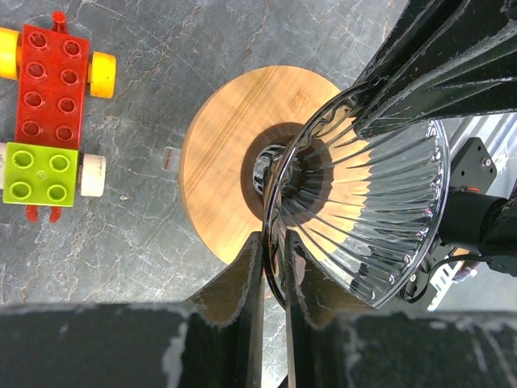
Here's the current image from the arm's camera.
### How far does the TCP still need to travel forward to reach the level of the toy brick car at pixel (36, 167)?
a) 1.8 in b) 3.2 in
a

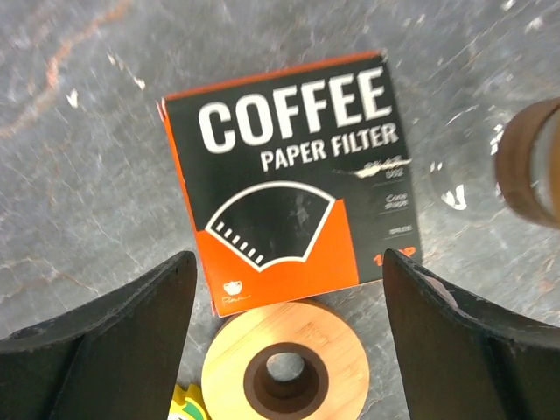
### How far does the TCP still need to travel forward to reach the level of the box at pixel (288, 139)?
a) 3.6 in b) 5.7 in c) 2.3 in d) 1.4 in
a

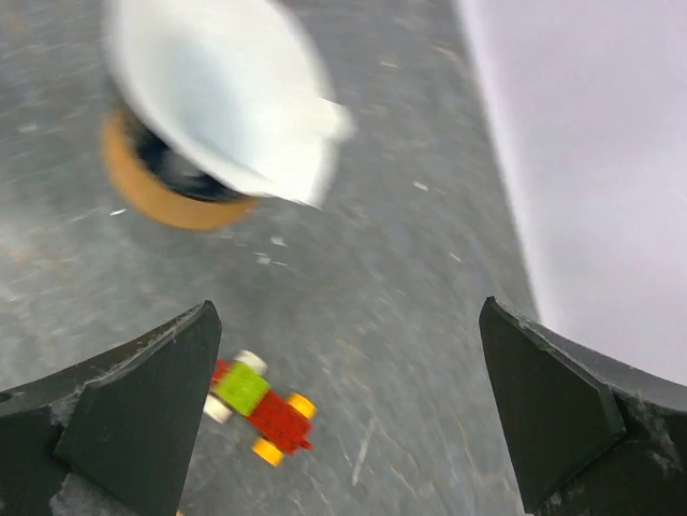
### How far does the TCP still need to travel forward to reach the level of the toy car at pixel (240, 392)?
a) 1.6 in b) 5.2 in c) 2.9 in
c

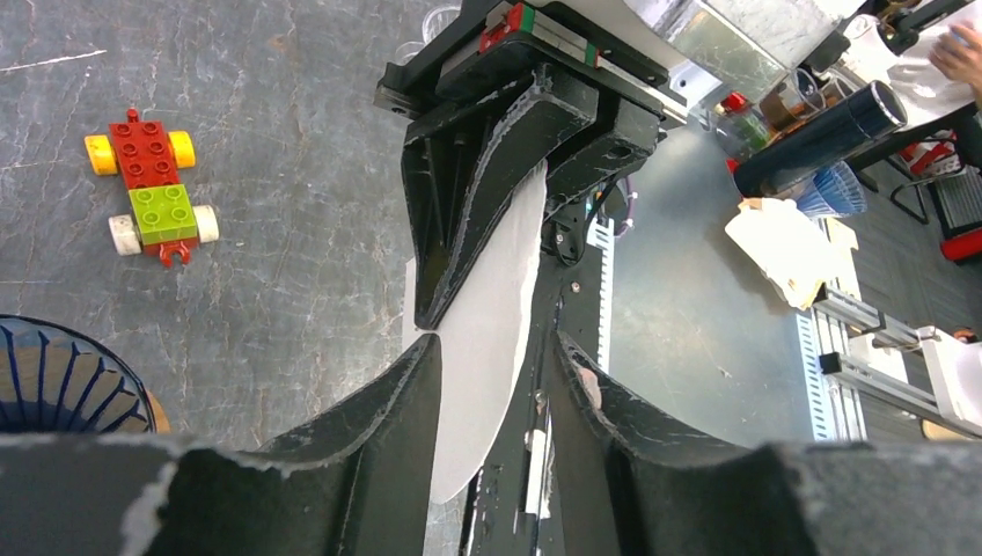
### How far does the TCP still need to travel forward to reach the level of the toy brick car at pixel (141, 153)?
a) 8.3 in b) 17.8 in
a

